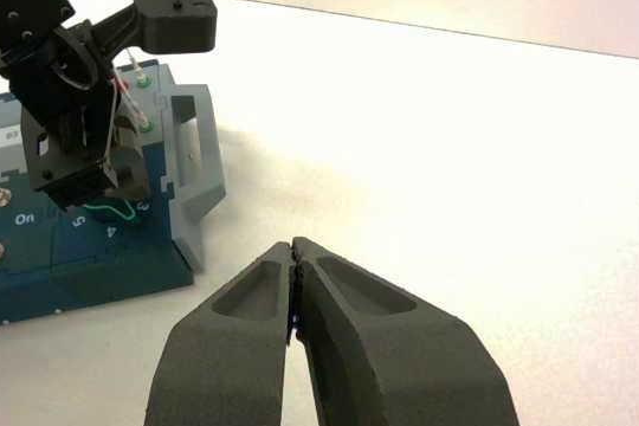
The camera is 17.4 inches above the table.
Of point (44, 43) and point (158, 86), point (44, 43) is higher.
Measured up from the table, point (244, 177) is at 0.0 inches.
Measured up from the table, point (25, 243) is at 3.4 inches.
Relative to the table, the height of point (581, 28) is 1.1 inches.
